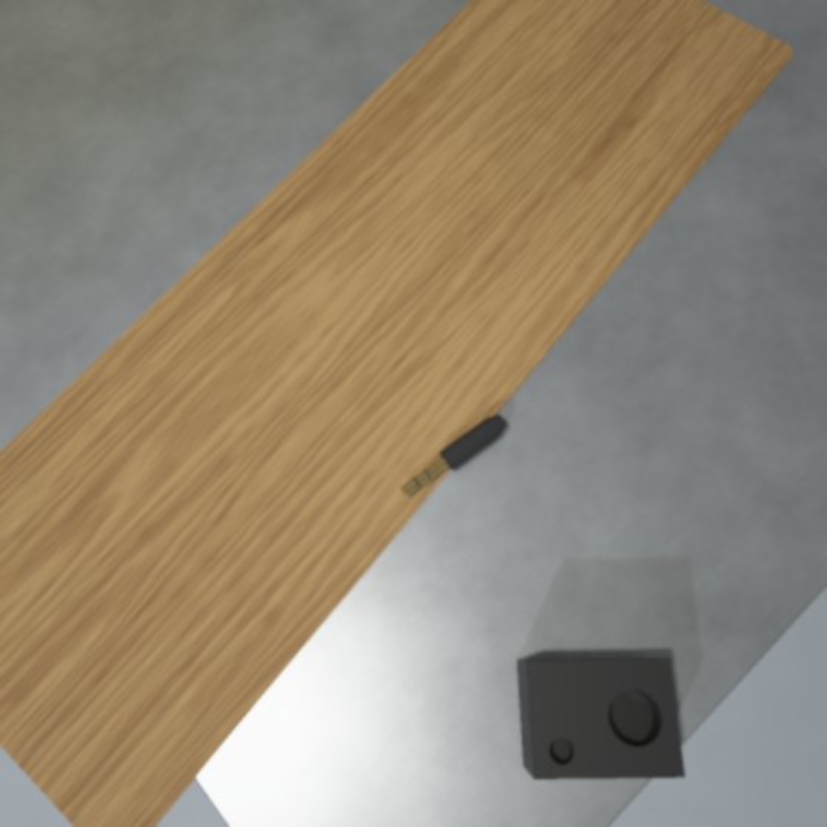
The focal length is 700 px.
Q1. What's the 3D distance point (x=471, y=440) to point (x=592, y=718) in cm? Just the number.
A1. 15.0

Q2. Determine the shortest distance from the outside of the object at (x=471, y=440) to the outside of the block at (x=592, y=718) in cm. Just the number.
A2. 10.2

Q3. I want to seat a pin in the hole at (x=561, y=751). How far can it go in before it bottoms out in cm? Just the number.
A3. 1.0

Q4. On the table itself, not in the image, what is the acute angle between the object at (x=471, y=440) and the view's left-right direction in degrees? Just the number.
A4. 36

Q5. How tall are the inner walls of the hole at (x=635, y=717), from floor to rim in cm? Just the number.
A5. 1.4

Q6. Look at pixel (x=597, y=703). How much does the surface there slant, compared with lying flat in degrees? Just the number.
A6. 0

